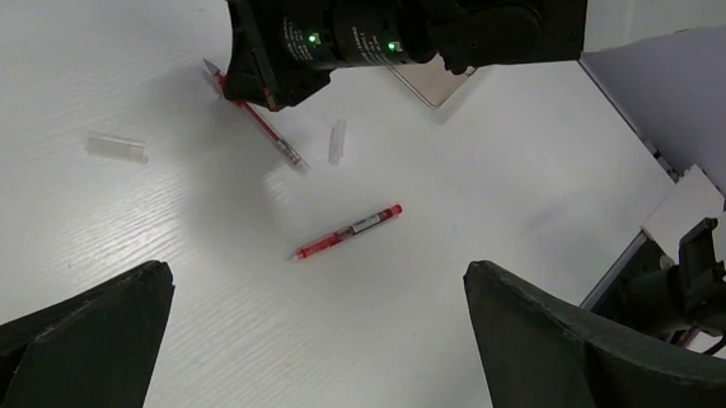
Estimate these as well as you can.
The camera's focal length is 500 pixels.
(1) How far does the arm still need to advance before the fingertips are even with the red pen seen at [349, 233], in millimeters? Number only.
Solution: 176
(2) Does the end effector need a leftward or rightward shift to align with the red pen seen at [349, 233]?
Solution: right
